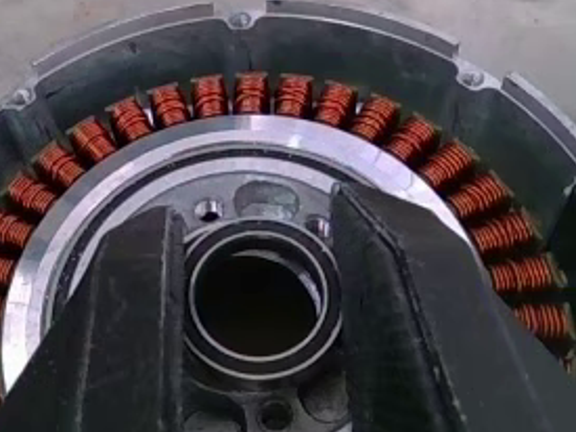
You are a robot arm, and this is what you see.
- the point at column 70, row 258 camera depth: 0.105 m
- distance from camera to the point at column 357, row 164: 0.110 m
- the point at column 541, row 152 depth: 0.111 m
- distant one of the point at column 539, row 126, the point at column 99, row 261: the point at column 539, row 126
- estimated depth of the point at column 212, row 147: 0.110 m
